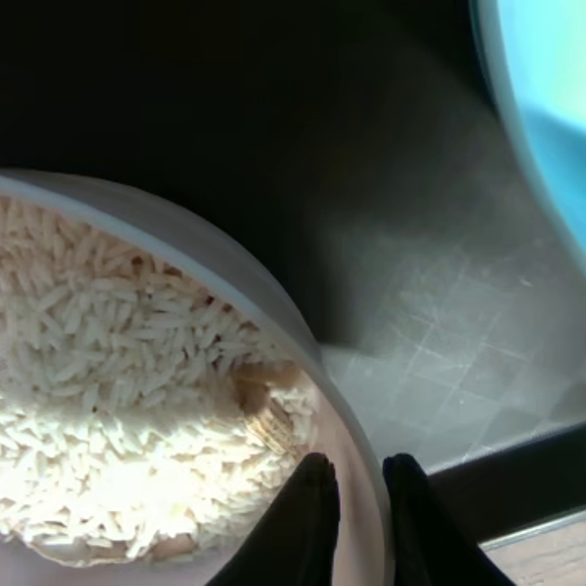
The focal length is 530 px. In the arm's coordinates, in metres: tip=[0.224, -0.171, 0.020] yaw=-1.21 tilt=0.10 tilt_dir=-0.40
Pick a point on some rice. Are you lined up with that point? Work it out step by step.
Rice: at (43, 352)
Spot straight below the gripper: (346, 481)
Offset right in the image ≈ -0.058 m
Offset up in the image ≈ 0.018 m
Image right, in the arm's axes = (cos(yaw), sin(yaw)) = (cos(-1.21), sin(-1.21)) = (0.353, -0.936)
Image up, in the arm's axes = (-sin(yaw), cos(yaw)) = (0.936, 0.353)
Move = offset right × image right + offset up × image up = -0.058 × (0.353, -0.936) + 0.018 × (0.936, 0.353) = (-0.004, 0.061) m
Goal = tip + move = (0.224, -0.171) + (-0.004, 0.061) = (0.220, -0.110) m
Distance to move = √((-0.004)² + 0.061²) = 0.061 m
Lined up (within 0.02 m)? 0.061 ≥ 0.02, so no
